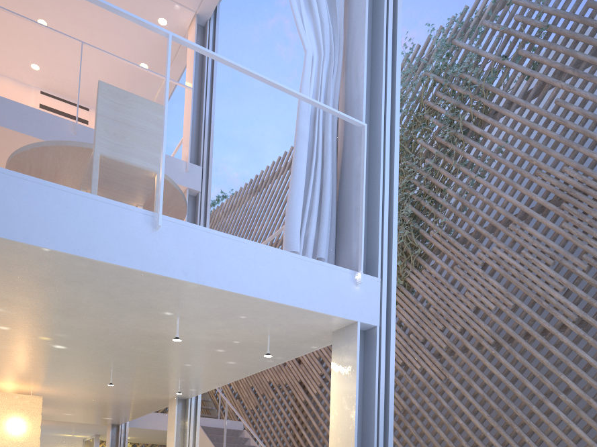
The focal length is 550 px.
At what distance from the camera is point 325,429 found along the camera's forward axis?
4440 mm

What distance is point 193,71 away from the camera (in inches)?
166

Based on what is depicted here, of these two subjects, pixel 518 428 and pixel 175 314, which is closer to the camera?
pixel 175 314

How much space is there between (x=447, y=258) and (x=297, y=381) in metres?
1.80

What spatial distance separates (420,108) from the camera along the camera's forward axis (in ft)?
15.7

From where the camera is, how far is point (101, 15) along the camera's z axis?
445 cm

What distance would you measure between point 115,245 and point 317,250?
702 millimetres

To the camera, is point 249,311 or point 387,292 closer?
point 249,311

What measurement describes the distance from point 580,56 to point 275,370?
3296mm

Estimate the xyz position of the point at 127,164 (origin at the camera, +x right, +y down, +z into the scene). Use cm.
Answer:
(-49, -15, 179)

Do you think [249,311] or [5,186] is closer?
[5,186]

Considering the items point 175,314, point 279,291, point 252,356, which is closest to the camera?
point 279,291

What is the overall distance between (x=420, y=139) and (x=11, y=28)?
2907mm

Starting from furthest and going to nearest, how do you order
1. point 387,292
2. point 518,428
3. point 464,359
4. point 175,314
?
1. point 464,359
2. point 518,428
3. point 387,292
4. point 175,314

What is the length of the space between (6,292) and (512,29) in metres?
3.66

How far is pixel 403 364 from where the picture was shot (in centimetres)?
402

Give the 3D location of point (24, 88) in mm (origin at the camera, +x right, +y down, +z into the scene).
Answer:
(-2096, -943, 5027)

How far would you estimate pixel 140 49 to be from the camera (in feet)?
15.4

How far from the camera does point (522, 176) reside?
3827 mm

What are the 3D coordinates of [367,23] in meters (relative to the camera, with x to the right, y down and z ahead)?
(0.24, -0.63, 2.29)

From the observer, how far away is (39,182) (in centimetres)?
147

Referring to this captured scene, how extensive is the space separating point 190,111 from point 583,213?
247cm

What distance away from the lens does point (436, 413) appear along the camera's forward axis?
141 inches
